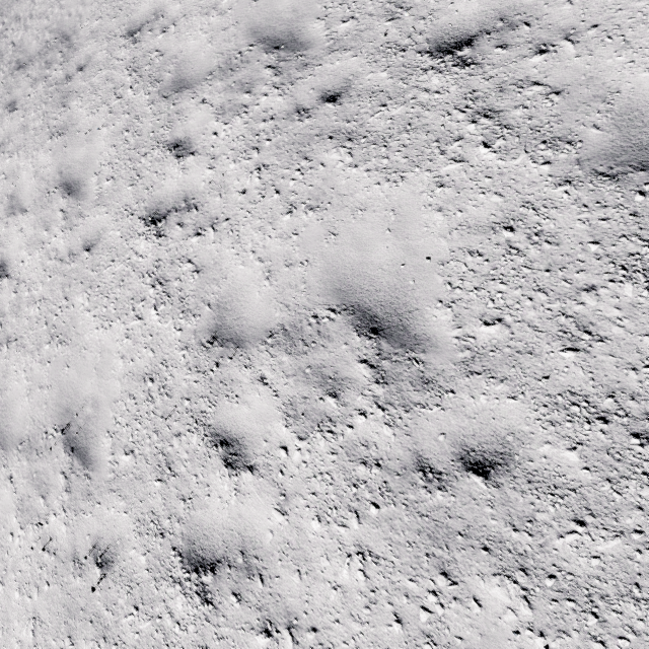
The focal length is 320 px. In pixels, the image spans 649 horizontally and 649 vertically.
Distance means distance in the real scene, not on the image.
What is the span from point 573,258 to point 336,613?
3466 mm

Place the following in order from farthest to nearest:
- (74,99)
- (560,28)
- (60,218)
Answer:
(74,99), (60,218), (560,28)

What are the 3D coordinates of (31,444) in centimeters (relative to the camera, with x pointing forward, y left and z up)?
(445, 401, -165)

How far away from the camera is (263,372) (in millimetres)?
3355

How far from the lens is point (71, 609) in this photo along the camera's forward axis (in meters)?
3.60

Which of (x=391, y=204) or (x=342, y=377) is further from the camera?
(x=391, y=204)

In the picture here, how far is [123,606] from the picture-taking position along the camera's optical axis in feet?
11.1

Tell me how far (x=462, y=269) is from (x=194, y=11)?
6170 millimetres

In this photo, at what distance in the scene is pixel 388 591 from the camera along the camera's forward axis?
99.4 inches

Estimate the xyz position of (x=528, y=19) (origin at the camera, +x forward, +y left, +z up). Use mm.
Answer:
(3262, -2054, 3063)

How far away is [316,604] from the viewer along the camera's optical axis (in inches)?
106

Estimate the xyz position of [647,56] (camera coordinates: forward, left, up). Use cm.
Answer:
(282, -280, 233)

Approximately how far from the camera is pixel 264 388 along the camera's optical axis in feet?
10.9

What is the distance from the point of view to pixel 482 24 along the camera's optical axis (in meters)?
3.43

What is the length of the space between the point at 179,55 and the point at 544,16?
5.04 meters

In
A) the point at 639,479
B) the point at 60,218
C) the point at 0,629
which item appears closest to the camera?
the point at 639,479

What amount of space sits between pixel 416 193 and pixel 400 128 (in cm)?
83

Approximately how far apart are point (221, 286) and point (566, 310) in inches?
133

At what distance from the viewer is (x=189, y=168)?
4.48 m

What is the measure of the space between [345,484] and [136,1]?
8902 millimetres

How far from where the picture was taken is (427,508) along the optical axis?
8.41ft

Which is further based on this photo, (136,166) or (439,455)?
(136,166)

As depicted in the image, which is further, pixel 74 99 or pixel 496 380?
pixel 74 99
